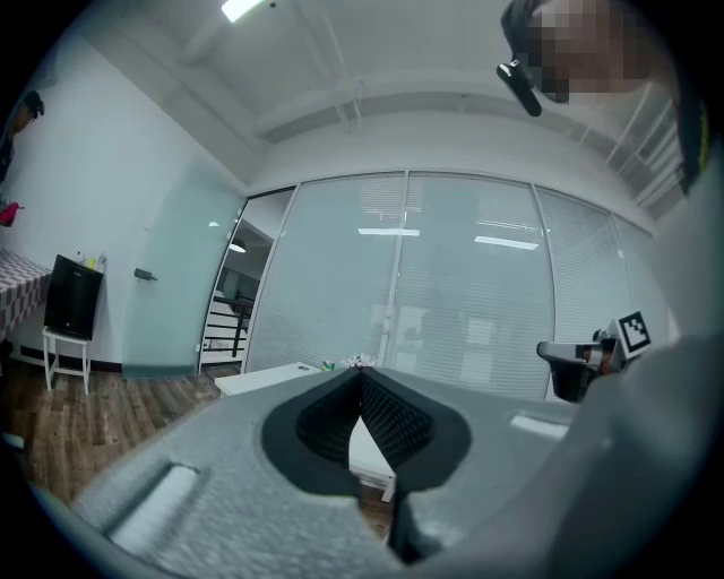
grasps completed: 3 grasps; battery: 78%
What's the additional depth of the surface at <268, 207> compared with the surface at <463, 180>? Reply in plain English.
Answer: The surface at <268, 207> is farther from the camera than the surface at <463, 180> by 127 cm.
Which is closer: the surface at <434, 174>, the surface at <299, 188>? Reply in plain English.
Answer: In this photo, of the surface at <434, 174> and the surface at <299, 188>, the one closer to the camera is the surface at <434, 174>.
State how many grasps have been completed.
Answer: 3 grasps have been completed.
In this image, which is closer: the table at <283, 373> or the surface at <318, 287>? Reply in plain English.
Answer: Comparing how far the table at <283, 373> and the surface at <318, 287> are from the camera, the nearer is the table at <283, 373>.
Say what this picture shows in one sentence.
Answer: A wide-angle view past a gripper's dark jaws shows a white room with frosted glass panels and a wood-look floor.
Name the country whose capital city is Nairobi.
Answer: Nairobi is the capital of Kenya.
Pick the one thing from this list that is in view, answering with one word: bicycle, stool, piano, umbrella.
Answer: Stool
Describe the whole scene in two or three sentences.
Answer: The view looks out over a grey gripper with dark textured jaws into a bright room with white walls and glass partitions. A black box-like object sits on a white stool at the left, near a table with a checkered cloth. A person with a blurred face is at the upper right, and another person is partly visible at the left edge.
